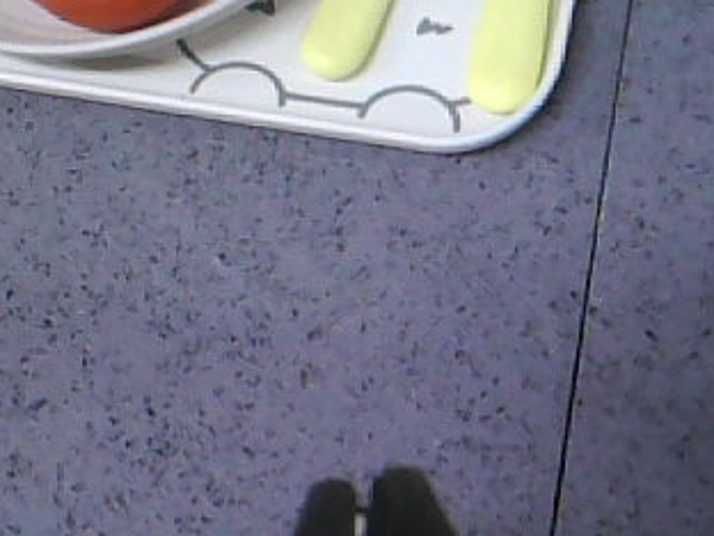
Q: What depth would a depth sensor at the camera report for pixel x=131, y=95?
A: Roughly 0.350 meters
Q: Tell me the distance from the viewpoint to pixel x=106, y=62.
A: Roughly 0.364 meters
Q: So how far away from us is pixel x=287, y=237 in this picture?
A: Roughly 0.344 meters
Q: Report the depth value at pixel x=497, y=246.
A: Roughly 0.332 meters
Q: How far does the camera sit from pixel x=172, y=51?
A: Roughly 0.365 meters
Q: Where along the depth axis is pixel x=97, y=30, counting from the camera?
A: Roughly 0.356 meters
